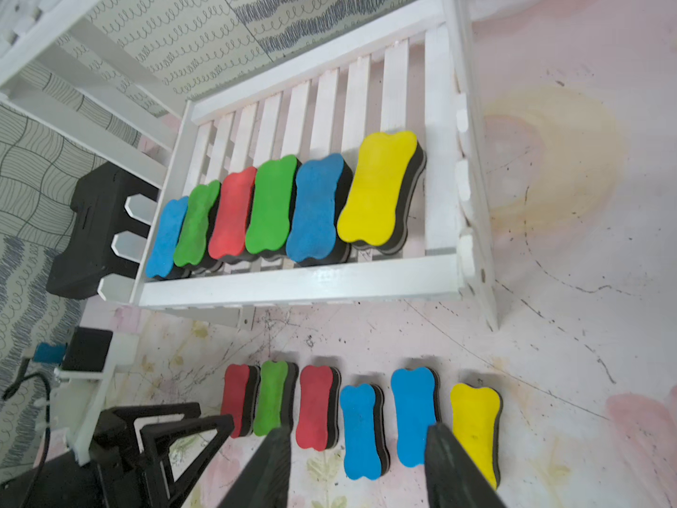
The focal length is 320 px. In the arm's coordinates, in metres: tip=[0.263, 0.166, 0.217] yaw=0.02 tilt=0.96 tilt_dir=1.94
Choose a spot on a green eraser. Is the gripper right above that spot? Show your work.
Green eraser: at (278, 372)
Where the gripper would land: (461, 425)
Error right in the image ~ -0.184 m
Error up in the image ~ 0.045 m
Image right, in the arm's axes = (cos(yaw), sin(yaw)) = (cos(0.02), sin(0.02)) = (1.000, 0.020)
Image up, in the arm's axes = (-sin(yaw), cos(yaw)) = (-0.020, 1.000)
Move = error right * image right + error up * image up = -0.184 * (1.000, 0.020) + 0.045 * (-0.020, 1.000) = (-0.185, 0.041) m
Target = tip + move = (0.263, 0.166) + (-0.185, 0.041) = (0.078, 0.207) m
Length of the move = sqrt((-0.185)**2 + 0.041**2) = 0.189 m
Lined up (within 0.02 m)? 0.189 >= 0.02, so no
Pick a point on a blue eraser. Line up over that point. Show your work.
Blue eraser: at (413, 384)
Where the gripper would land: (461, 425)
Error right in the image ~ -0.036 m
Error up in the image ~ 0.030 m
Image right, in the arm's axes = (cos(yaw), sin(yaw)) = (cos(0.02), sin(0.02)) = (1.000, 0.020)
Image up, in the arm's axes = (-sin(yaw), cos(yaw)) = (-0.020, 1.000)
Move = error right * image right + error up * image up = -0.036 * (1.000, 0.020) + 0.030 * (-0.020, 1.000) = (-0.037, 0.029) m
Target = tip + move = (0.263, 0.166) + (-0.037, 0.029) = (0.226, 0.195) m
Length of the move = sqrt((-0.037)**2 + 0.029**2) = 0.047 m
Already lined up (within 0.02 m)? 0.047 >= 0.02, so no
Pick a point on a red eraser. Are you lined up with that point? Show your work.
Red eraser: at (231, 227)
Where the gripper would land: (461, 425)
Error right in the image ~ -0.129 m
Error up in the image ~ 0.127 m
Image right, in the arm's axes = (cos(yaw), sin(yaw)) = (cos(0.02), sin(0.02)) = (1.000, 0.020)
Image up, in the arm's axes = (-sin(yaw), cos(yaw)) = (-0.020, 1.000)
Move = error right * image right + error up * image up = -0.129 * (1.000, 0.020) + 0.127 * (-0.020, 1.000) = (-0.132, 0.124) m
Target = tip + move = (0.263, 0.166) + (-0.132, 0.124) = (0.131, 0.290) m
Length of the move = sqrt((-0.132)**2 + 0.124**2) = 0.181 m
Lined up (within 0.02 m)? 0.181 >= 0.02, so no
